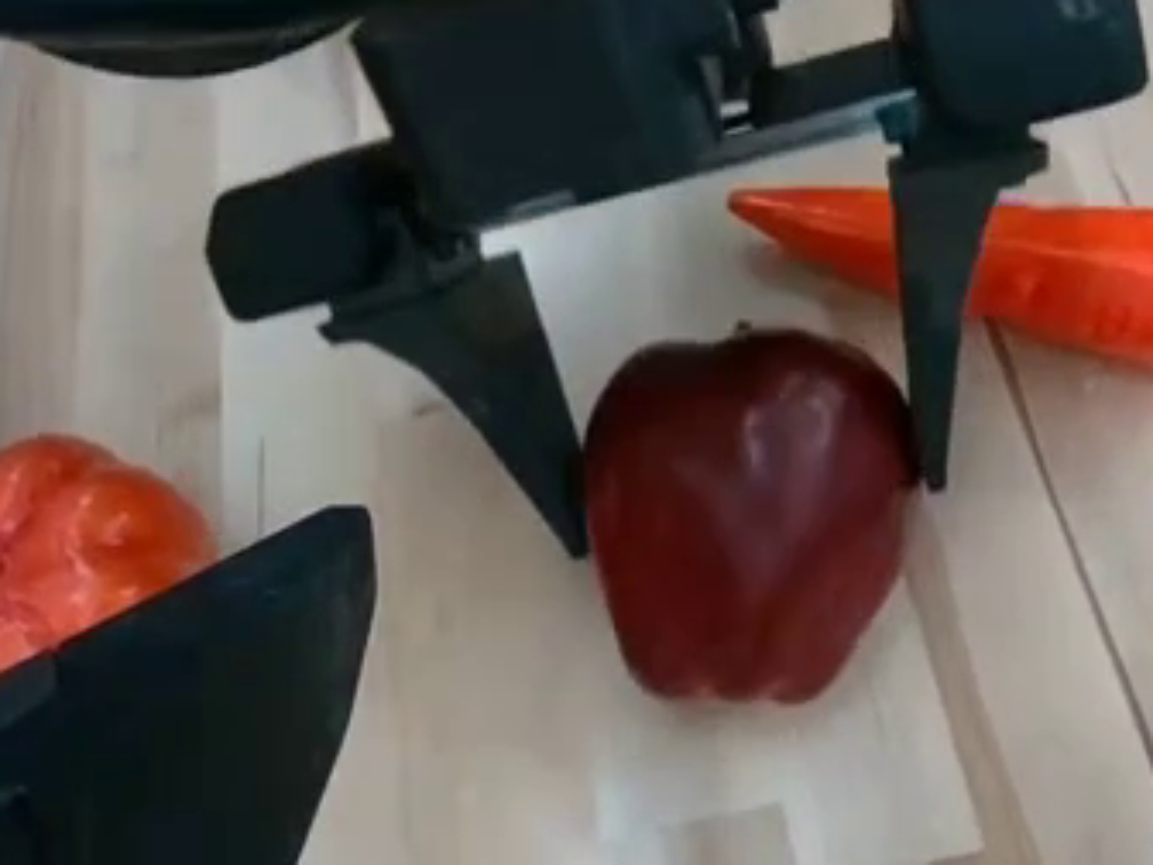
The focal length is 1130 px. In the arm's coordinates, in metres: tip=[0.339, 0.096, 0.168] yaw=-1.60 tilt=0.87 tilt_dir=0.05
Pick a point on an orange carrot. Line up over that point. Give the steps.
Orange carrot: at (1041, 266)
Spot straight below the gripper: (814, 824)
Gap right in the image ≈ 0.066 m
Gap up in the image ≈ 0.133 m
Image right, in the arm's axes = (cos(yaw), sin(yaw)) = (cos(-1.60), sin(-1.60)) = (-0.029, -1.000)
Image up, in the arm's axes = (-sin(yaw), cos(yaw)) = (1.000, -0.029)
Move = gap right * image right + gap up * image up = 0.066 * (-0.029, -1.000) + 0.133 * (1.000, -0.029) = (0.131, -0.070) m
Target = tip + move = (0.339, 0.096) + (0.131, -0.070) = (0.470, 0.026) m
Distance to move = sqrt(0.131^2 + (-0.070)^2) = 0.149 m
Lined up before the move (within 0.02 m)? 0.149 >= 0.02, so no
